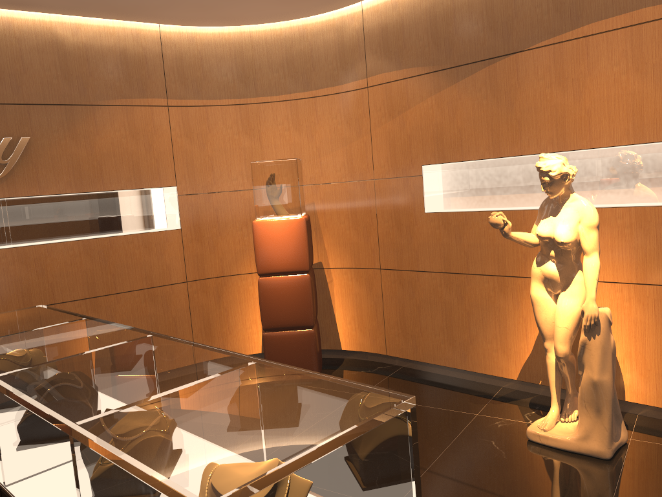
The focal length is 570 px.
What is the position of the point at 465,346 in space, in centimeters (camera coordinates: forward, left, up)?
(483, -113, -82)

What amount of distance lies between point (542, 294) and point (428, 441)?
1229 mm

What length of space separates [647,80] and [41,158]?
4559 mm

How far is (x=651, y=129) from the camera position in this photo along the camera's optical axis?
143 inches

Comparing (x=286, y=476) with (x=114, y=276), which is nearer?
(x=286, y=476)

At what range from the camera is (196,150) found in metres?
5.51

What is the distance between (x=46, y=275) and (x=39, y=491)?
11.8ft

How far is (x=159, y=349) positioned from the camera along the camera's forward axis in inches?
79.2

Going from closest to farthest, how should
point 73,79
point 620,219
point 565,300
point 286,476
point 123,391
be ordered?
1. point 286,476
2. point 123,391
3. point 565,300
4. point 620,219
5. point 73,79

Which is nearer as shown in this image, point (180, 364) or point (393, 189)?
point (180, 364)

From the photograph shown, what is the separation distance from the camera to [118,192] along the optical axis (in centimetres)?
514

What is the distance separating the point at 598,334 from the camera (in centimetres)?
335

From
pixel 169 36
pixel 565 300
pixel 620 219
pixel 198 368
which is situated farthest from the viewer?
pixel 169 36

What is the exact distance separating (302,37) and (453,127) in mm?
1837

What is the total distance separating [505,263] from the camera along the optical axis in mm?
4467

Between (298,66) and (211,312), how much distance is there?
8.32ft

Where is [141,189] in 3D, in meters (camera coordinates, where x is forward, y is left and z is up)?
(5.25, 1.74, 0.54)

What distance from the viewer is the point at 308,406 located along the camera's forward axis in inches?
54.3

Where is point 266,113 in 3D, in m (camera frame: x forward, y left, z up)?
(5.62, 0.64, 1.32)

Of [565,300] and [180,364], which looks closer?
[180,364]

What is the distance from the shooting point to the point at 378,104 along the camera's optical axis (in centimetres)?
513

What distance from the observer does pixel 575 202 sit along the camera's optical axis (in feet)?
11.2

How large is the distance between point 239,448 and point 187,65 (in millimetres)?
4897
